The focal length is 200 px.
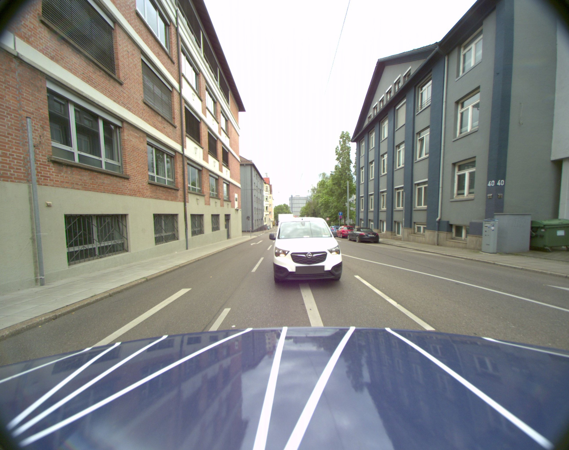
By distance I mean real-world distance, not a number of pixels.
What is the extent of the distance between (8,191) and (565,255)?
1921 cm

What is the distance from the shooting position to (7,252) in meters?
4.64

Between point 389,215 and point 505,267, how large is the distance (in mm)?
12904

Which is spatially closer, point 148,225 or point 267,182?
point 148,225

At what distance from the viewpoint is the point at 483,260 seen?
29.1 feet

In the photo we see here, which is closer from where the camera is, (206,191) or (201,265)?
(201,265)

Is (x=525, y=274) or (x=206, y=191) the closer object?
(x=525, y=274)

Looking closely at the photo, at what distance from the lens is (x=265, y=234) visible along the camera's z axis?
3425cm

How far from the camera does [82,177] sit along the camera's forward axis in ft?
21.1

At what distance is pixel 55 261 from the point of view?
5620 millimetres

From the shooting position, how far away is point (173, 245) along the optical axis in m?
11.4

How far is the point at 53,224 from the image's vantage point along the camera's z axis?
5.58m

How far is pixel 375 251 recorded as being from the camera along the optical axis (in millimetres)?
12075

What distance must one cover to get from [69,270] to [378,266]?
34.0 ft

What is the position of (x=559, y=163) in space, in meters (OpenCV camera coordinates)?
(13.34, -3.09, 9.76)

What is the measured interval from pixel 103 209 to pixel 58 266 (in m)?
2.22

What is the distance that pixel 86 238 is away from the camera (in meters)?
6.66

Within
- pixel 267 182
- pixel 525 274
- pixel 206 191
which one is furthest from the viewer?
pixel 267 182

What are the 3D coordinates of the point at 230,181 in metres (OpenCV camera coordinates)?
(-6.47, -5.39, 23.41)

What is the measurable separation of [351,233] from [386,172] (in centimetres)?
784

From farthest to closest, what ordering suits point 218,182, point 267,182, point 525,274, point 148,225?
1. point 267,182
2. point 218,182
3. point 148,225
4. point 525,274

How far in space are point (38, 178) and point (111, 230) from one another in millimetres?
3127

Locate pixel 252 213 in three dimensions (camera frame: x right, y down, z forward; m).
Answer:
(-6.65, -2.83, 40.30)
